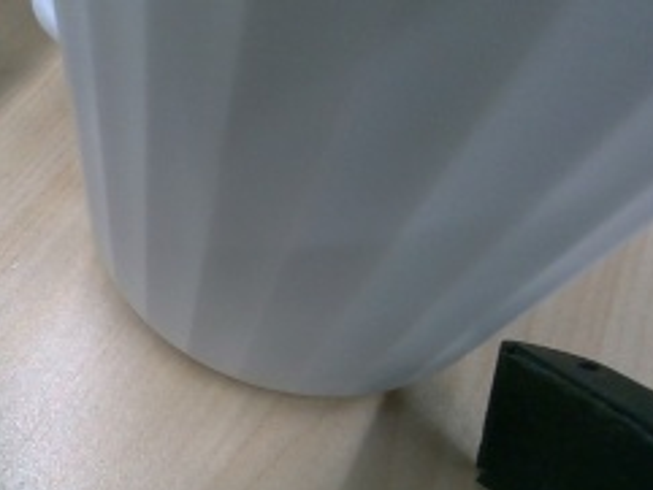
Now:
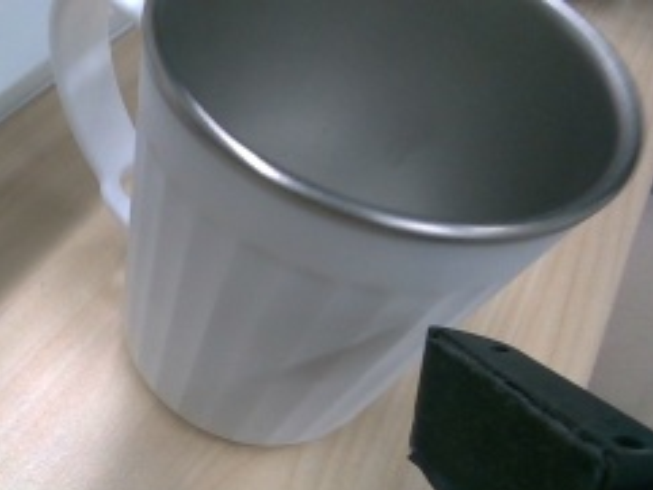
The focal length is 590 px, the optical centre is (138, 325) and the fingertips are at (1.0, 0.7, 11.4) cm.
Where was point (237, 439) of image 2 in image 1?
[292, 391]
